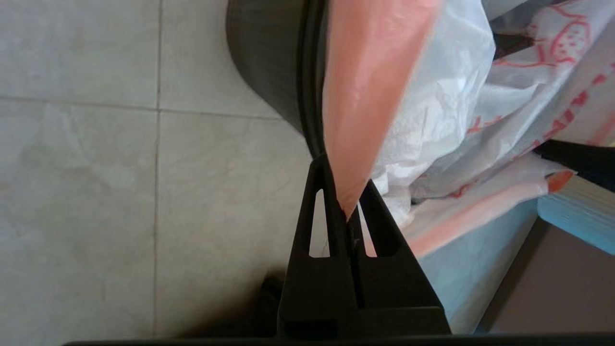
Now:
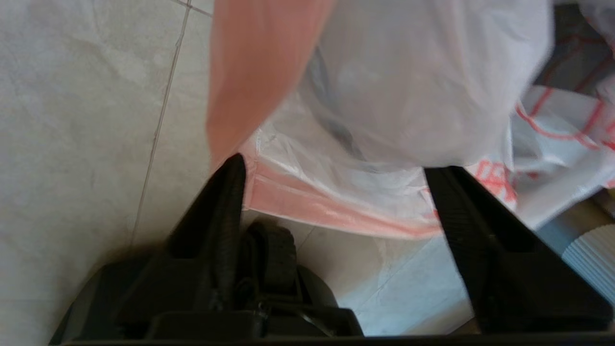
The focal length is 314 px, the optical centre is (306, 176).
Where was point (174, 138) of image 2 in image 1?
[172, 225]
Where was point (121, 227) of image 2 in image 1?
[141, 331]
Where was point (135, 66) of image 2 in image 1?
[123, 174]
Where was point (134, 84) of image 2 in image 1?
[126, 190]
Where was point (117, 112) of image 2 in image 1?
[115, 220]
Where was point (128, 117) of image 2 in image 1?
[126, 221]
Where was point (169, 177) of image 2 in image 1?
[176, 264]
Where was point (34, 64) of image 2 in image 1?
[31, 202]
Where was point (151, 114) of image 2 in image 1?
[146, 211]
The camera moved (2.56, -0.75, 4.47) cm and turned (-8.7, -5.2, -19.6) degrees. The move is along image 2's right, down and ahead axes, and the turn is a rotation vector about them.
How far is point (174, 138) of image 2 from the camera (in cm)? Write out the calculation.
Match in image 1: (172, 225)
Lens distortion: small
With the camera's turn undone = (172, 225) rotated by (8.7, 5.2, 19.6) degrees = (204, 136)
Parallax in x = 204 − 174 = 30 px
Pixels from centre = 204 − 306 = -102 px
Depth = (focal length × move right − pixels from centre × move ahead) / parallax = (314 × 2.56 − (-102) × 4.47) / 30 = (803.84 − (-455.94)) / 30 = 1259.78 / 30 = 42.0 cm
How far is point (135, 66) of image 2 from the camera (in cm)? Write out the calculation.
Match in image 1: (123, 174)
Lens distortion: small
With the camera's turn undone = (123, 174) rotated by (8.7, 5.2, 19.6) degrees = (173, 72)
Parallax in x = 173 − 135 = 38 px
Pixels from centre = 173 − 306 = -133 px
Depth = (focal length × move right − pixels from centre × move ahead) / parallax = (314 × 2.56 − (-133) × 4.47) / 38 = (803.84 − (-594.51)) / 38 = 1398.35 / 38 = 36.8 cm
